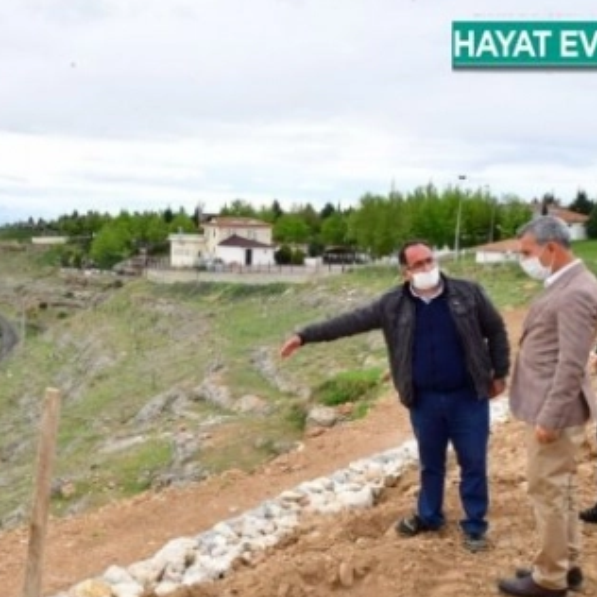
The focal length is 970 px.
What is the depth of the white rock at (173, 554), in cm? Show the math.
Edges: (154, 554), (195, 554)
Physical span ≈ 30.2 cm
Span in the image = 195 - 154 = 41 px
Depth = focal length · physical span / span in the image = 970 · 30.2 / 41 = 714.5 cm
